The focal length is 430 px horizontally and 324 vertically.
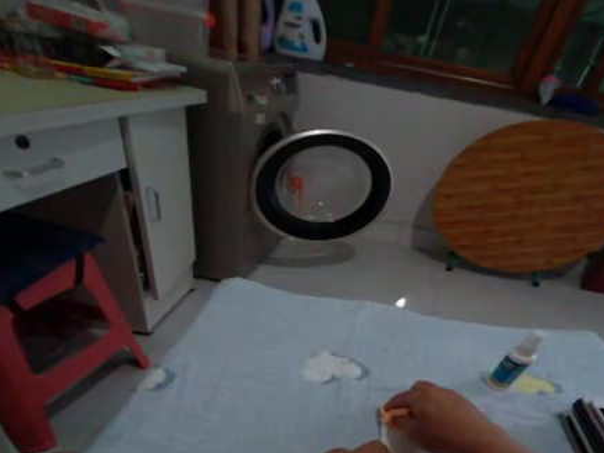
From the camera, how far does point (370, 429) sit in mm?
379

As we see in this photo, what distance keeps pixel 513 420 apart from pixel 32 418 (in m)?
0.92

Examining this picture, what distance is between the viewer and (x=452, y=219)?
1.92m

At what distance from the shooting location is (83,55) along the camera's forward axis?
1033 millimetres

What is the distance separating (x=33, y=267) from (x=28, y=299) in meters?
0.08

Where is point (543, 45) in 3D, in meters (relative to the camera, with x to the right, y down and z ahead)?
(0.898, -0.854, 1.747)

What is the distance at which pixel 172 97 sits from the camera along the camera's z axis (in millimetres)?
1139

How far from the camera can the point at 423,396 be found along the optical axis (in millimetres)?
339

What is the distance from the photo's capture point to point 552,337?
572 millimetres

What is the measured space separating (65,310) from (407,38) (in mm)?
2511

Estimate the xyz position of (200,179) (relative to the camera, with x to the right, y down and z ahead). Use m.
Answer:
(-0.278, -0.161, 1.400)

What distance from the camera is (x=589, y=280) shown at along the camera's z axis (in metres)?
2.00

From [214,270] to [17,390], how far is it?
32.42 inches

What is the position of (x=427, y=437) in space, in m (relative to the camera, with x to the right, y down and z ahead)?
(0.100, 0.225, 0.298)

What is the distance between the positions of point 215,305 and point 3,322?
404 millimetres

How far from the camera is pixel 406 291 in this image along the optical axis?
6.454 ft

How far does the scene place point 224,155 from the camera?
4.465ft
